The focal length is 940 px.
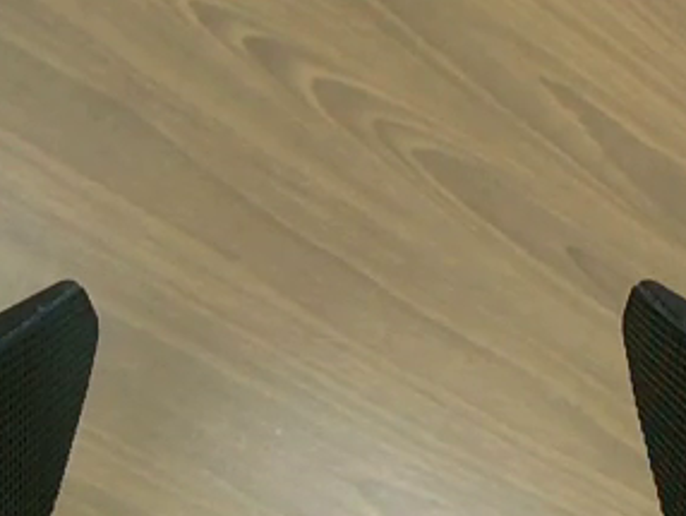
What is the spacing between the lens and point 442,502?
0.413 meters

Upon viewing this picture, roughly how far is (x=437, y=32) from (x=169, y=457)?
0.758 feet

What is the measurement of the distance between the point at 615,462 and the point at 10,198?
0.983ft

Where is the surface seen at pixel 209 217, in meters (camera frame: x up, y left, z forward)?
(0.017, 0.054, 0.388)

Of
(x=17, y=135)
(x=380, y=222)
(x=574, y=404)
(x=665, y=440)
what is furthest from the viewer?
(x=574, y=404)

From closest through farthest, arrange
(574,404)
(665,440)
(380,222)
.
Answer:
(665,440) → (380,222) → (574,404)

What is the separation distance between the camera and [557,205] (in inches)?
18.28

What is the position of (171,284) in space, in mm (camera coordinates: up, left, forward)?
(-10, 67, 377)

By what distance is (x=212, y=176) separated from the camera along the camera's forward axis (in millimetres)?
391

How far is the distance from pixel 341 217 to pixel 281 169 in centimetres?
3.4

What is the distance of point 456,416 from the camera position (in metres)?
0.423

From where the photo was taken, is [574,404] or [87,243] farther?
[574,404]

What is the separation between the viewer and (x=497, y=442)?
0.429 metres

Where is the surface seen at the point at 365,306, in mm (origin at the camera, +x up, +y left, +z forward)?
(-20, -10, 412)

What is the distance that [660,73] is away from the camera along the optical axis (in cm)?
50.9

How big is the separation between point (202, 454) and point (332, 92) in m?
0.165

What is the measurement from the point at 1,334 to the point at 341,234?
0.961 ft

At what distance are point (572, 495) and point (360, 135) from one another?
194 mm

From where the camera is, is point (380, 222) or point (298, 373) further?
point (380, 222)

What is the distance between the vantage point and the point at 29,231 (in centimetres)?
35.8

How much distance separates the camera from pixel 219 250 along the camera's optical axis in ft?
1.273

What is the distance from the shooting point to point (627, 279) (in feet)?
1.562

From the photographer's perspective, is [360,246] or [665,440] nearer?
[665,440]
